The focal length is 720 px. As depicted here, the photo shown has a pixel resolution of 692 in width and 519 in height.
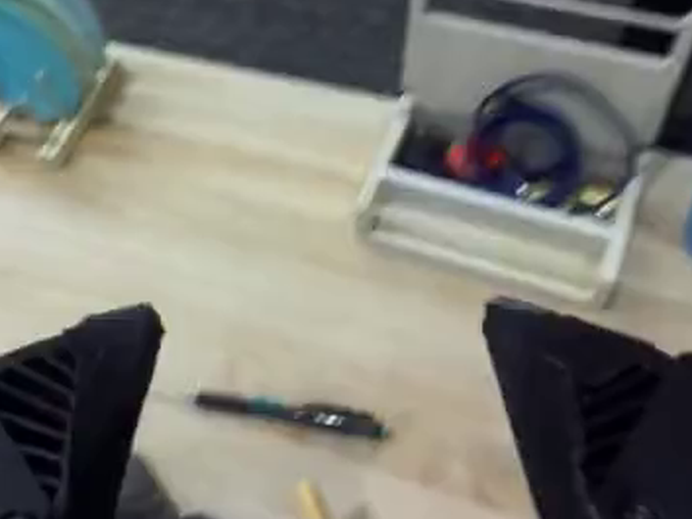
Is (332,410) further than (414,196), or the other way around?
(414,196)

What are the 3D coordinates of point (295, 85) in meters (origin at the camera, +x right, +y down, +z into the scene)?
(-0.046, -0.157, 0.644)

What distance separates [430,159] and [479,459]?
0.735ft

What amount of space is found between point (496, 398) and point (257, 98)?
33.7cm

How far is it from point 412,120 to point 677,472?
1.531 ft

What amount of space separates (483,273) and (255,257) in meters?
0.17

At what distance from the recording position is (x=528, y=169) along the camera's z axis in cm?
54.9

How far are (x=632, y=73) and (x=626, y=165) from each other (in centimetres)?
7.0

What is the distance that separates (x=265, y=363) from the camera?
0.50 m

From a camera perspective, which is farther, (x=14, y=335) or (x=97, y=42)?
(x=97, y=42)

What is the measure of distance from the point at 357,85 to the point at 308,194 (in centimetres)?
134.8

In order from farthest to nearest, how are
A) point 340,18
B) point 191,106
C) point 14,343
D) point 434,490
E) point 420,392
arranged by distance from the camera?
point 340,18 > point 191,106 > point 14,343 > point 420,392 > point 434,490

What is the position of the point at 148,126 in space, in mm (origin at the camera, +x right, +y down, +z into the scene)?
(-176, -118, 630)

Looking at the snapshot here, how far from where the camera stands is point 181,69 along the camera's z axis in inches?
26.18

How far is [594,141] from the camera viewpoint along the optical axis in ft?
1.72

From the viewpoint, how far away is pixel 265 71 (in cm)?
192.6

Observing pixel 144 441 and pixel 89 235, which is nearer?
pixel 144 441

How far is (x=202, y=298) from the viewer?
1.749ft

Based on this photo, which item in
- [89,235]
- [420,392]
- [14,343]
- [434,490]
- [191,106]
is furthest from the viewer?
[191,106]

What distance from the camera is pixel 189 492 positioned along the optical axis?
45.7cm

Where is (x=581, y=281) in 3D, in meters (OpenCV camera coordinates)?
(0.165, 0.015, 0.513)

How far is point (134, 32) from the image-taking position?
80.64 inches

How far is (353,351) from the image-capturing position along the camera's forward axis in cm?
50.2
